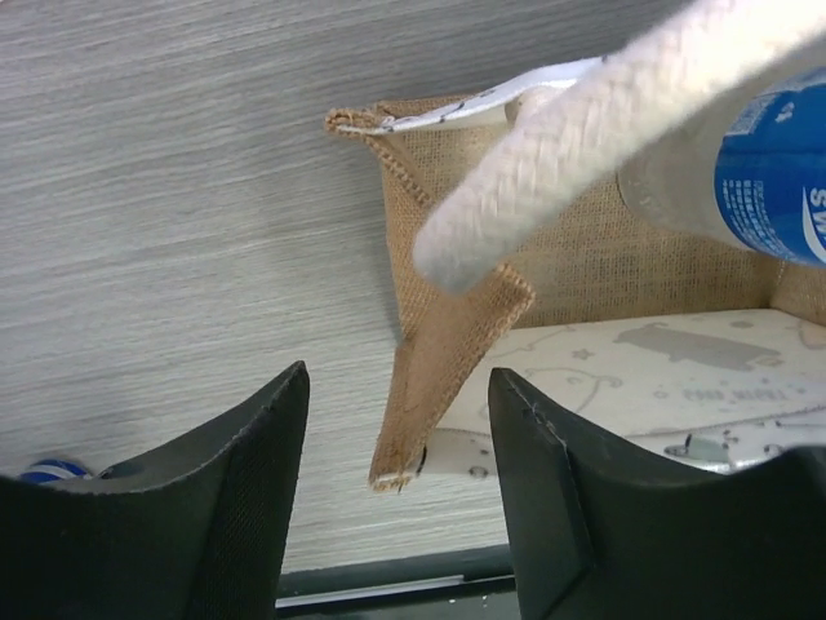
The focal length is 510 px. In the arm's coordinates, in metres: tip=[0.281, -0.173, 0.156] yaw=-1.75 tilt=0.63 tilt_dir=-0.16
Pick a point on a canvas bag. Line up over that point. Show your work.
Canvas bag: at (600, 265)
Spot straight below the gripper: (407, 292)
Gap right in the picture ≈ 0.107 m
Gap up in the picture ≈ 0.012 m
Picture right, in the arm's axes = (cos(yaw), sin(yaw)) = (cos(-1.75), sin(-1.75)) = (-0.178, -0.984)
Picture up, in the arm's axes = (-sin(yaw), cos(yaw)) = (0.984, -0.178)
Move = gap right * picture right + gap up * picture up = 0.107 * (-0.178, -0.984) + 0.012 * (0.984, -0.178) = (-0.007, -0.107) m
New position = tip + move = (0.281, -0.173) + (-0.007, -0.107) = (0.274, -0.280) m
Length of the move = sqrt((-0.007)^2 + (-0.107)^2) = 0.107 m
Lined up already (within 0.02 m)? 0.107 >= 0.02, so no
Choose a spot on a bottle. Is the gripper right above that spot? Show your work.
Bottle: at (736, 177)
Spot straight below the gripper: (407, 292)
Gap right in the picture ≈ 0.110 m
Gap up in the picture ≈ 0.058 m
Picture right, in the arm's axes = (cos(yaw), sin(yaw)) = (cos(-1.75), sin(-1.75)) = (-0.178, -0.984)
Picture up, in the arm's axes = (-sin(yaw), cos(yaw)) = (0.984, -0.178)
Move = gap right * picture right + gap up * picture up = 0.110 * (-0.178, -0.984) + 0.058 * (0.984, -0.178) = (0.037, -0.119) m
New position = tip + move = (0.281, -0.173) + (0.037, -0.119) = (0.318, -0.292) m
Length of the move = sqrt(0.037^2 + (-0.119)^2) = 0.125 m
Lined up (within 0.02 m)? 0.125 >= 0.02, so no
